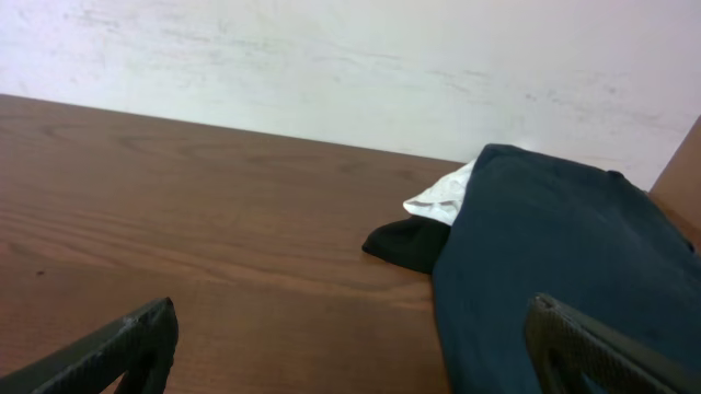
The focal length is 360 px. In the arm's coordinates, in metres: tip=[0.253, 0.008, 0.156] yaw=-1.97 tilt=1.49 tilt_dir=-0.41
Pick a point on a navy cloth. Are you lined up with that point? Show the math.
Navy cloth: pixel (561, 233)
Going straight down, the gripper lands: below the image
Gap right in the image ≈ 0.248 m
Gap up in the image ≈ 0.254 m
Image right, in the arm's axes = (cos(yaw), sin(yaw)) = (cos(-1.97), sin(-1.97)) = (-0.389, -0.921)
Image up, in the arm's axes = (-sin(yaw), cos(yaw)) = (0.921, -0.389)
Move = gap right * image right + gap up * image up = 0.248 * (-0.389, -0.921) + 0.254 * (0.921, -0.389) = (0.137, -0.327) m
Goal = tip + move = (0.253, 0.008) + (0.137, -0.327) = (0.390, -0.319) m
Distance to move = sqrt(0.137^2 + (-0.327)^2) = 0.355 m
Lined up (within 0.02 m)? 0.355 >= 0.02, so no
